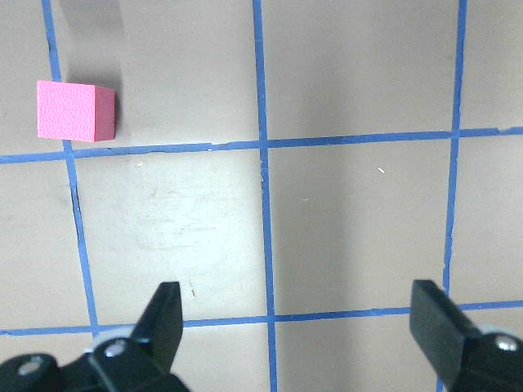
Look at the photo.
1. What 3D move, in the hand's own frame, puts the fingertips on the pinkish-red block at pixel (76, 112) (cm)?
21.9 centimetres to the left, then 7.3 centimetres up, then 25.7 centimetres forward
